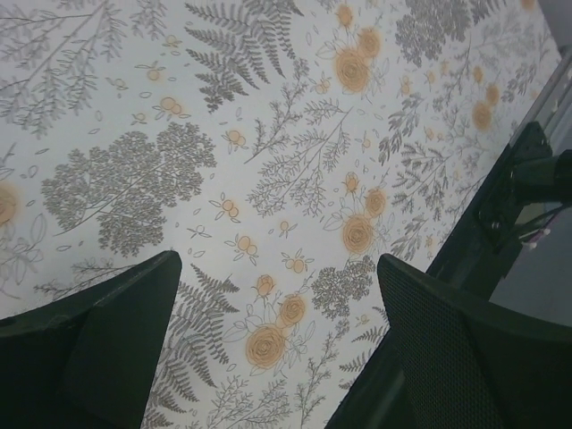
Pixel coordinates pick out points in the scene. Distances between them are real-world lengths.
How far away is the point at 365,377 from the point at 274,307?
0.143 m

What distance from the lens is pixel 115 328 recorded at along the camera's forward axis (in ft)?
0.307

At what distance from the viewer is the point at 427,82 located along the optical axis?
0.418 meters

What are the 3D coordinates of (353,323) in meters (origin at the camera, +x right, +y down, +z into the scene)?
(0.079, 0.111, 0.370)

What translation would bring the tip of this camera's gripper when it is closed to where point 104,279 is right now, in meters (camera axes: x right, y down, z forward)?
(-0.130, 0.028, 0.112)

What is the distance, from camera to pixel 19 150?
0.777 ft

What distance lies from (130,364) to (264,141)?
247 millimetres

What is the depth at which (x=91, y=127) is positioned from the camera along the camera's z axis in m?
0.257

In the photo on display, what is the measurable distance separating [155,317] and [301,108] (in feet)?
0.870

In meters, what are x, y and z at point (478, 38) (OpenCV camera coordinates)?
(0.266, -0.238, 0.462)

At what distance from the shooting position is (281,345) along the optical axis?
33.1cm

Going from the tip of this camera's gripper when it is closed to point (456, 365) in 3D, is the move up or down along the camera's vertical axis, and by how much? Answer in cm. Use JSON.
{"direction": "down", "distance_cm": 1.7}

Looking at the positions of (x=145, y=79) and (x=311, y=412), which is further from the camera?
(x=311, y=412)

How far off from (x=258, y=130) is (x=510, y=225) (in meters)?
0.393

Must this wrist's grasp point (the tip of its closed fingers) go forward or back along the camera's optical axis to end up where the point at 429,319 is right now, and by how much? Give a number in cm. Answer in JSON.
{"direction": "back", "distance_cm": 5.3}

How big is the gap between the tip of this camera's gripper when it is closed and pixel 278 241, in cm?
17.9

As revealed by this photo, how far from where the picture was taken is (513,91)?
1.642 feet

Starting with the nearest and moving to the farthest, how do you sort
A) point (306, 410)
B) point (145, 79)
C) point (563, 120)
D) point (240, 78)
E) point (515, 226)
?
point (145, 79)
point (240, 78)
point (306, 410)
point (515, 226)
point (563, 120)

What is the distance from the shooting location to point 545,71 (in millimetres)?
539

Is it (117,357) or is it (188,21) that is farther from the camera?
(188,21)

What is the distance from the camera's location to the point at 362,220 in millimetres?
374

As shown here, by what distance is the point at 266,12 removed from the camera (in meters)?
0.320

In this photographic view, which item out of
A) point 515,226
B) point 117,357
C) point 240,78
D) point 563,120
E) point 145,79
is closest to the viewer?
point 117,357

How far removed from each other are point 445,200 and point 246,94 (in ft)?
0.922

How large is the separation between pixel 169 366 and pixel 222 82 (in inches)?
9.53

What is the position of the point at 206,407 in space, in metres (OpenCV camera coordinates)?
(-0.063, 0.162, 0.298)

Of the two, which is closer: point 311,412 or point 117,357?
point 117,357
